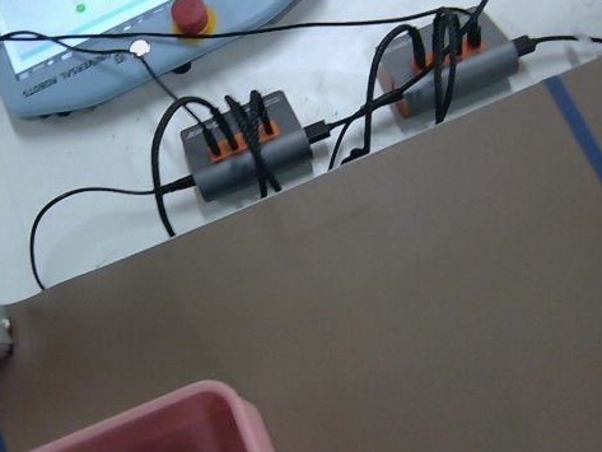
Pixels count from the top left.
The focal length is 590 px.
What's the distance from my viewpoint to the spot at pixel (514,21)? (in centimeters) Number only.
50.5

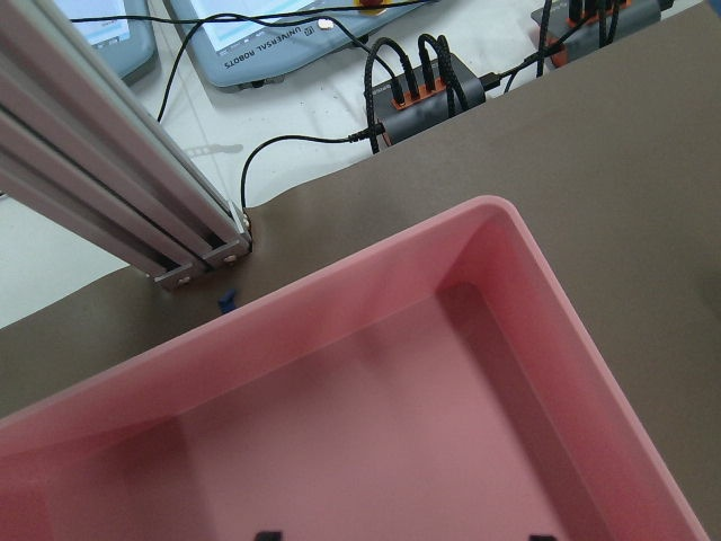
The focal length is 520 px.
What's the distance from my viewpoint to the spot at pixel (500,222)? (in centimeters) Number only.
24.5

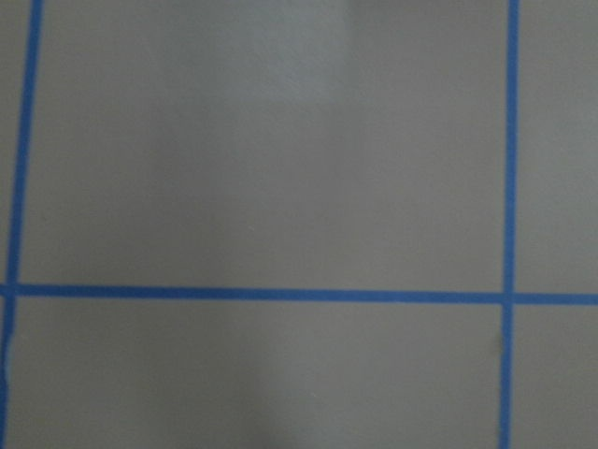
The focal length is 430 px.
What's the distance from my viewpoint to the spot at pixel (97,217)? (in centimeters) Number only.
34.8

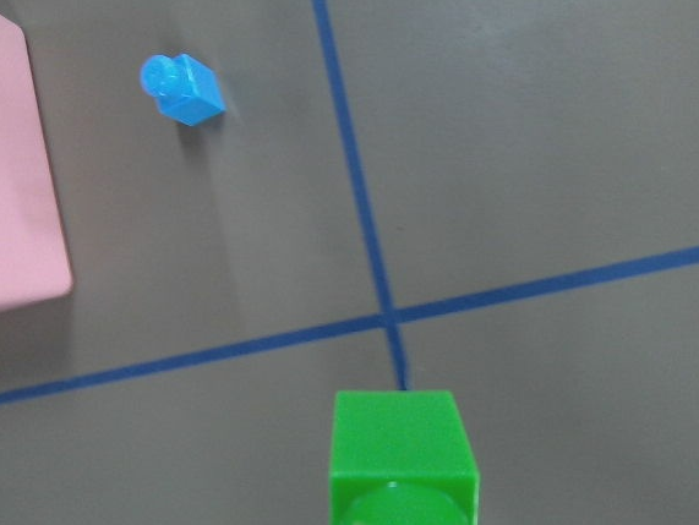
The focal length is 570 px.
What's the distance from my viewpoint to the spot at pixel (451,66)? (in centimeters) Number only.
37.2

